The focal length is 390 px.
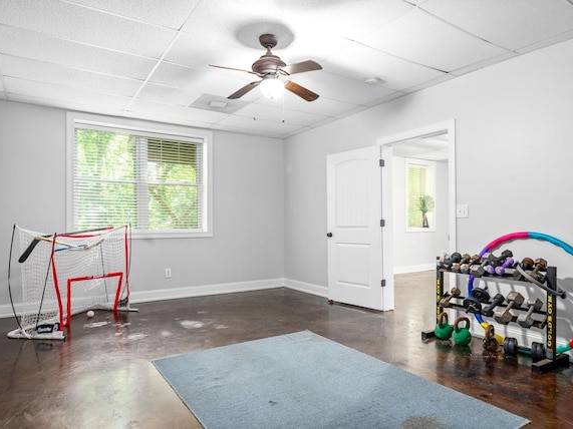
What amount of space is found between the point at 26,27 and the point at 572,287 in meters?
4.69

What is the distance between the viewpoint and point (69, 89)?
14.5 feet

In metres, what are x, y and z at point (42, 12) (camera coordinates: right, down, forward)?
(-1.72, -1.43, 2.83)

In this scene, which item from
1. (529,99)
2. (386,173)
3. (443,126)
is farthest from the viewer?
(386,173)

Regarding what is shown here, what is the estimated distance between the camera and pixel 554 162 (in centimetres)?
318

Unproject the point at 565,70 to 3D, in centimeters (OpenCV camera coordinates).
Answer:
(227, -117, 311)

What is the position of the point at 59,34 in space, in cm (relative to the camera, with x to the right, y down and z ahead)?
(-178, -141, 315)

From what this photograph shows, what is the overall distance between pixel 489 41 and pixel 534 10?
18.7 inches

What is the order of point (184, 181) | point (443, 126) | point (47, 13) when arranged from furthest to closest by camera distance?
1. point (184, 181)
2. point (443, 126)
3. point (47, 13)

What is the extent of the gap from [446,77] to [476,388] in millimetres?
2935

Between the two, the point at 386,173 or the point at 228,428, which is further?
the point at 386,173

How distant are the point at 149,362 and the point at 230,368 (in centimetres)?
70

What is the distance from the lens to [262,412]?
88.7 inches

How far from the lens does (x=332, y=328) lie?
408 cm

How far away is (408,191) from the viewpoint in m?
9.01

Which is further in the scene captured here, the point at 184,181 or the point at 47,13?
the point at 184,181

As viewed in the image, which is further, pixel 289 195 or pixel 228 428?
pixel 289 195

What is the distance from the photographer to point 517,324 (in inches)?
129

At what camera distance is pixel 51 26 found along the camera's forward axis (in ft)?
9.93

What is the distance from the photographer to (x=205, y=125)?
5937 mm

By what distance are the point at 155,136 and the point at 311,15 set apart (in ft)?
12.2

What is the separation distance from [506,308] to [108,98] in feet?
15.4

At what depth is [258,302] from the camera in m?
5.47
